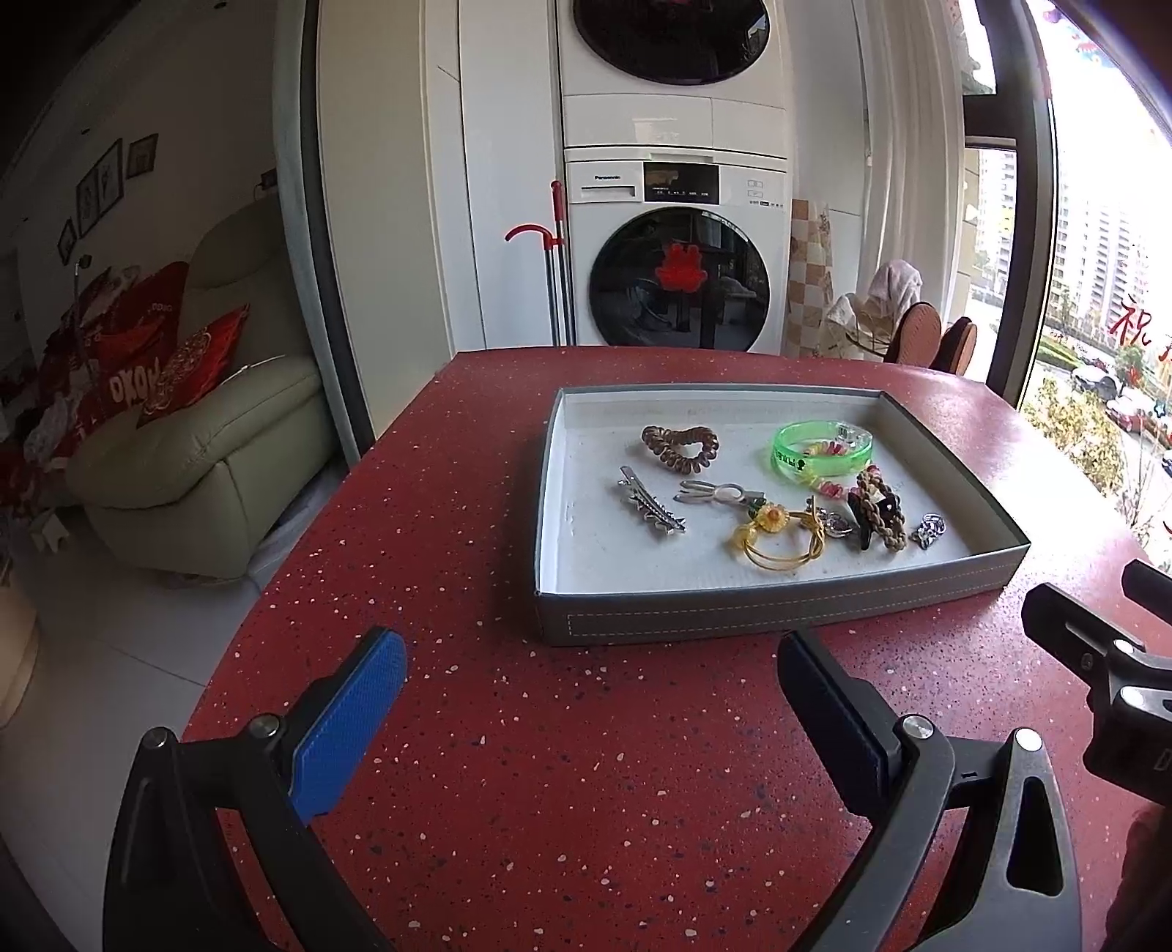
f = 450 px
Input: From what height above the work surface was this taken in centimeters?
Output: 17.5
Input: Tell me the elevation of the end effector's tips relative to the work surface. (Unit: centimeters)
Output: 6.9
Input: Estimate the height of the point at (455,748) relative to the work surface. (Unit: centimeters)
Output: 0.0
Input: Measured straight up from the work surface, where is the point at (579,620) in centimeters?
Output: 2.2
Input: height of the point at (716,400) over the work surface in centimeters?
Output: 2.3
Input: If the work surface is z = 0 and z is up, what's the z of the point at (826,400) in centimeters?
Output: 2.4
